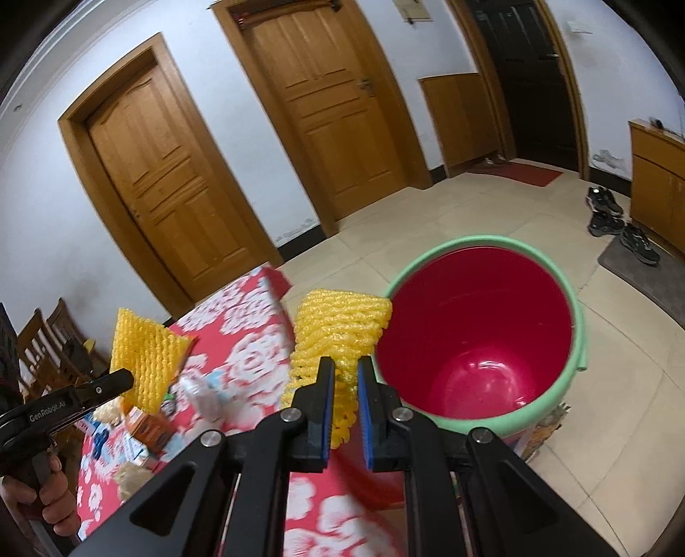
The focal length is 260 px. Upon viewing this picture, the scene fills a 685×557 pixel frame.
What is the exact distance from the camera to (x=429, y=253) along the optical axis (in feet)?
1.08

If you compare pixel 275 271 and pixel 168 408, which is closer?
pixel 168 408

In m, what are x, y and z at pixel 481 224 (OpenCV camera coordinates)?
(0.774, -0.412, 1.287)

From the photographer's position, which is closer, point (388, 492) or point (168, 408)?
point (388, 492)

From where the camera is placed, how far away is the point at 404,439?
0.232 feet

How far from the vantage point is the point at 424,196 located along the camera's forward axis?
71.89 inches

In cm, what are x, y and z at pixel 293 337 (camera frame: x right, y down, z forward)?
(-6.5, 5.2, 34.0)

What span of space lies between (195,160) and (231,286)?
5.155 ft

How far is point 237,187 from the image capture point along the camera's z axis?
1.49m

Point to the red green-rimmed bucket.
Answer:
(480, 339)

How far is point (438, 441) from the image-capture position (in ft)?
0.21

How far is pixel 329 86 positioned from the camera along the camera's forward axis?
4.873 feet

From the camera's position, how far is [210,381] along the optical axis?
293mm

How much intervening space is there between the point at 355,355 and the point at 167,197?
2062 millimetres

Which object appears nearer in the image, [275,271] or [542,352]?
[542,352]

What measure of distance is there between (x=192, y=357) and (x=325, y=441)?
370mm

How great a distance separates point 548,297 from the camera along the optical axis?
0.24m

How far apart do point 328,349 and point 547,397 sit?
0.582ft
